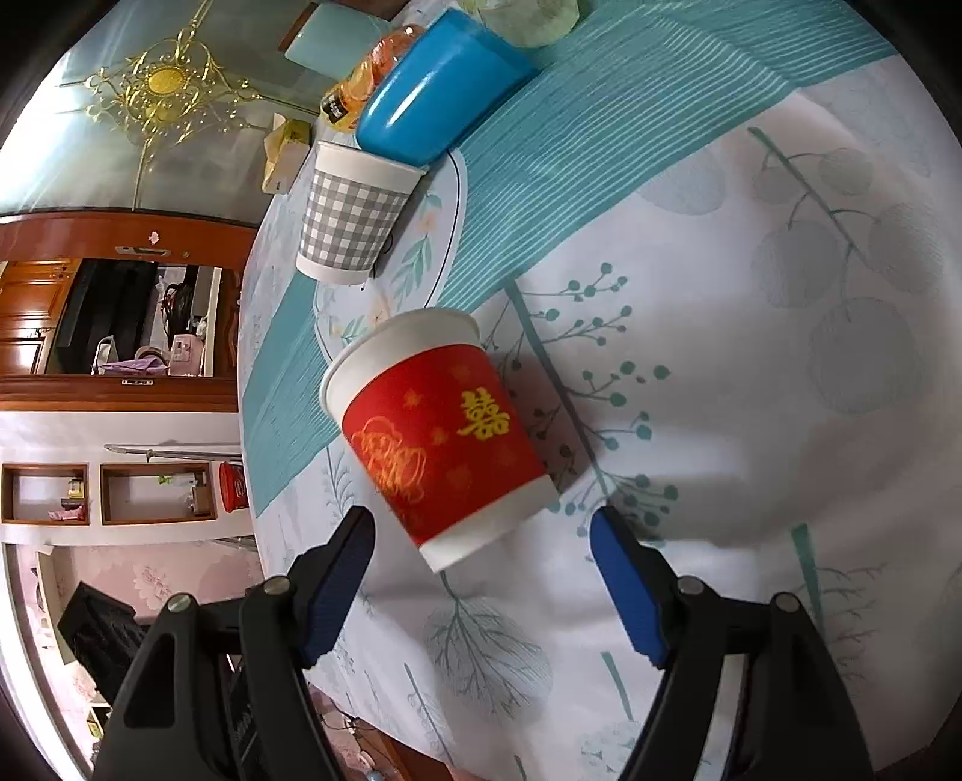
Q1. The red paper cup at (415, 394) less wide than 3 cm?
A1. nope

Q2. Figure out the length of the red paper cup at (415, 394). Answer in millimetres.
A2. roughly 76 mm

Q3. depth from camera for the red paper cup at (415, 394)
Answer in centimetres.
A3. roughly 11.0 cm

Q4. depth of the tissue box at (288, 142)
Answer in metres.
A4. roughly 0.386 m

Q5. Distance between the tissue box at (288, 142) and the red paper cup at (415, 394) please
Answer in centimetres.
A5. roughly 56.2 cm

